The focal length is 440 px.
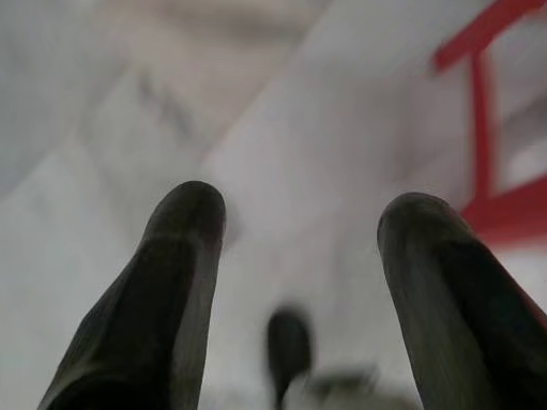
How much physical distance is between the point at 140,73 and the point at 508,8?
54.6 centimetres

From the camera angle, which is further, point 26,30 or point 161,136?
point 26,30

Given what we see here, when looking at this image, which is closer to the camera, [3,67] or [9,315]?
[9,315]

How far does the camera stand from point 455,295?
0.223 feet

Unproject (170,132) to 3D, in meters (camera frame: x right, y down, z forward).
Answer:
(-0.164, -0.116, 0.687)

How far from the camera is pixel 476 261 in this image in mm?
71

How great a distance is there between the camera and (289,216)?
666 mm

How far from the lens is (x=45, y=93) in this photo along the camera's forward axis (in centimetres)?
74.7

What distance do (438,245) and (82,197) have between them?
68.3 cm

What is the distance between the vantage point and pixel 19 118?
0.744 metres

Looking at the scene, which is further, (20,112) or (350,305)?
(20,112)

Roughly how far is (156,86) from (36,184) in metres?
0.249

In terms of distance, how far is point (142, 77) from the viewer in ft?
2.352

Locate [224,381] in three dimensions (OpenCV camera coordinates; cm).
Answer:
(-7.3, 25.8, 63.8)

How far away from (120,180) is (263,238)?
24.3cm

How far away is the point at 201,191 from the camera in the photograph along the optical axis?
0.101 metres

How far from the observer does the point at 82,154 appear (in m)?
0.692

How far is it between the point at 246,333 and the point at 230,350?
1.34 inches

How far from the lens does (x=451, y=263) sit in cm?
7.2

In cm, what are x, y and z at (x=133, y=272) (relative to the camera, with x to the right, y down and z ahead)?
(-2.3, 1.1, 7.0)

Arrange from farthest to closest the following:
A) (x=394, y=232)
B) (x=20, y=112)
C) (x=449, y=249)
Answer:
(x=20, y=112), (x=394, y=232), (x=449, y=249)

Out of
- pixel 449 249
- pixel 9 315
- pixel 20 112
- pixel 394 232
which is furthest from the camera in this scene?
pixel 20 112

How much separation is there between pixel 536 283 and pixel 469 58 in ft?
1.151
